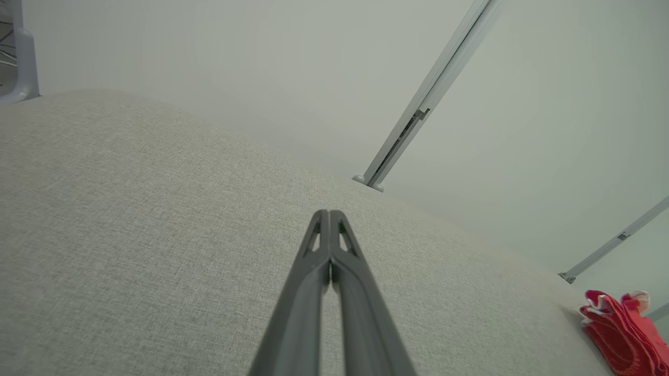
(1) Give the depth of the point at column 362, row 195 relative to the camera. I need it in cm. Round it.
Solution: 41
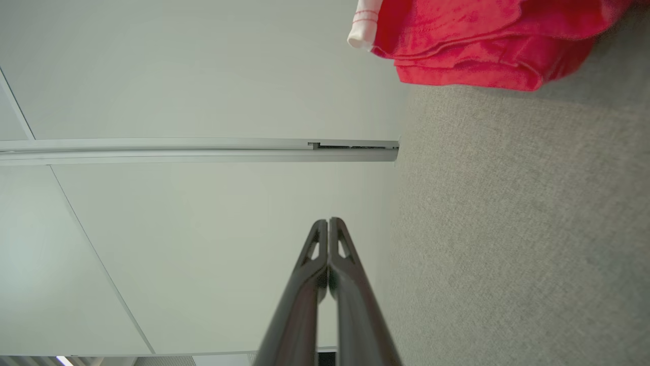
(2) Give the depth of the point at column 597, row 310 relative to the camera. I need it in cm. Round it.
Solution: 11
